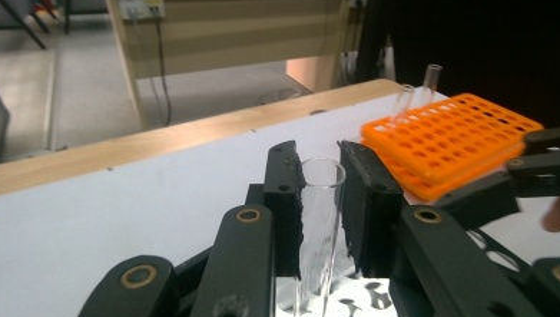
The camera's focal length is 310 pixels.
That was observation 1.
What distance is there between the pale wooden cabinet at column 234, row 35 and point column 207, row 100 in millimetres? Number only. 644
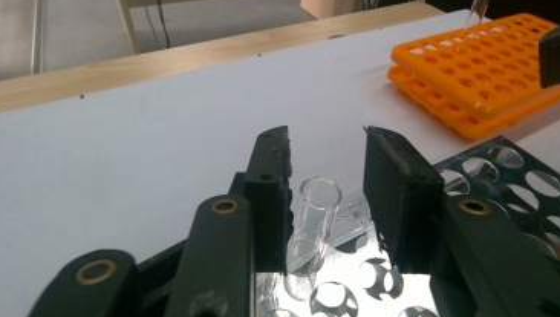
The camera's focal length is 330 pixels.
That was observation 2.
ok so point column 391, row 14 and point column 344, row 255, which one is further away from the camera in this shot point column 391, row 14
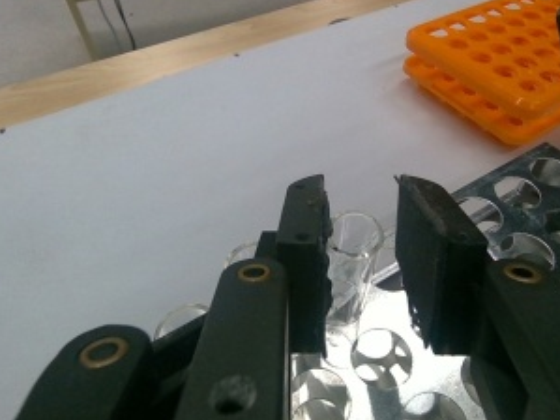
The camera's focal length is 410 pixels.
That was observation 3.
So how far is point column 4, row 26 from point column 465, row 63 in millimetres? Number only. 2363
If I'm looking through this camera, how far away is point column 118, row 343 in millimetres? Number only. 63
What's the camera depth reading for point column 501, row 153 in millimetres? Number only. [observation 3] 282
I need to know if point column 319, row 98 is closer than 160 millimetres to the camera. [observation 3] No
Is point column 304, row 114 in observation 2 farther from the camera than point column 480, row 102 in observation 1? No
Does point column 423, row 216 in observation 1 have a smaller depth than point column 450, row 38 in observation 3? Yes
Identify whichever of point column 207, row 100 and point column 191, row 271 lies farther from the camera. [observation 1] point column 207, row 100
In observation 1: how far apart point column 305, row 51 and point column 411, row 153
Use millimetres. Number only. 1507
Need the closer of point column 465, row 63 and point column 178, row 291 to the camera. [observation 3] point column 178, row 291
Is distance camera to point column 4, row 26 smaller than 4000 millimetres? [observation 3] Yes
